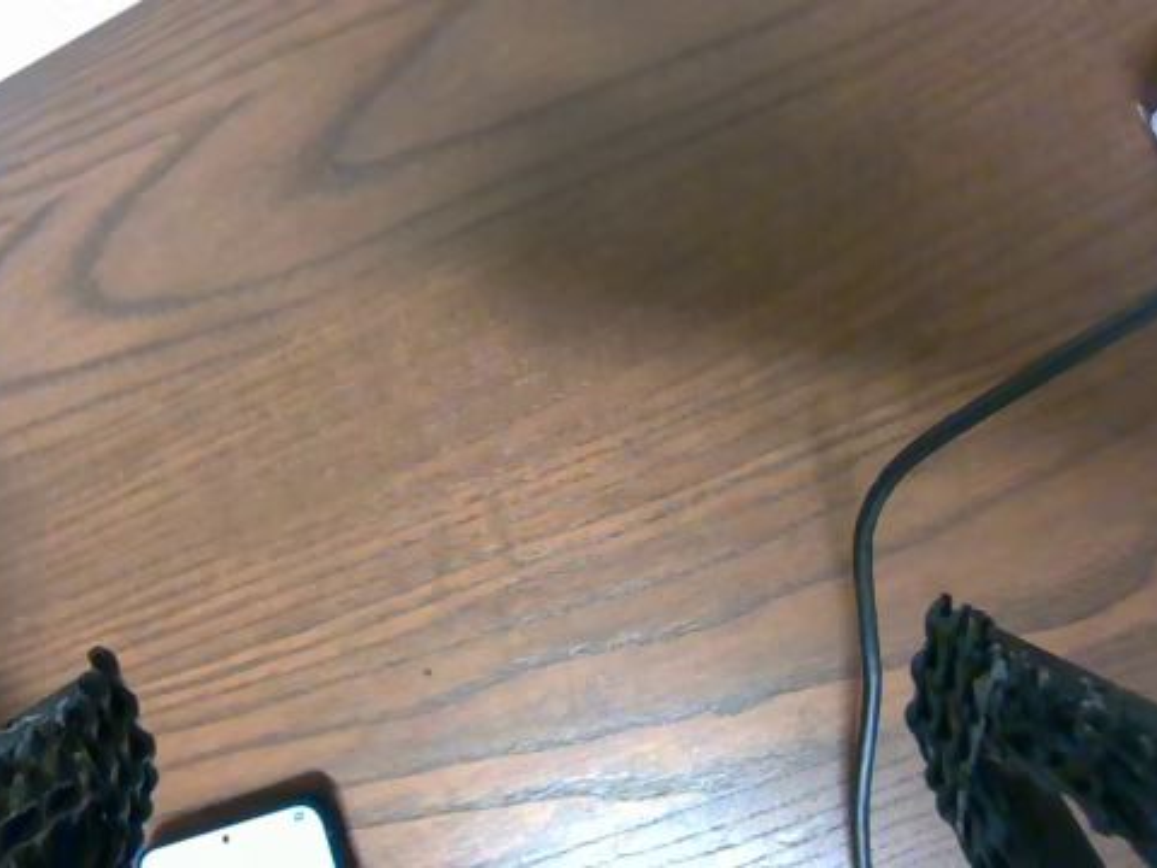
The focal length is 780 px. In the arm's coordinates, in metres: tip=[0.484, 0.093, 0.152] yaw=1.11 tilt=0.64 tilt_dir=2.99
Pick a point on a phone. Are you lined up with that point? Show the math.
Phone: pixel (275, 830)
Going straight down, the gripper lands at: (614, 629)
Error right in the picture ≈ -0.111 m
Error up in the picture ≈ -0.066 m
Picture right, in the arm's axes = (cos(yaw), sin(yaw)) = (cos(1.11), sin(1.11)) = (0.445, 0.896)
Picture up, in the arm's axes = (-sin(yaw), cos(yaw)) = (-0.896, 0.445)
Move = error right × picture right + error up × picture up = -0.111 × (0.445, 0.896) + (-0.066) × (-0.896, 0.445) = (0.010, -0.129) m
New position = tip + move = (0.484, 0.093) + (0.010, -0.129) = (0.494, -0.036) m
Distance to move = √(0.010² + (-0.129)²) = 0.129 m
Lined up (within 0.02 m)? 0.129 ≥ 0.02, so no
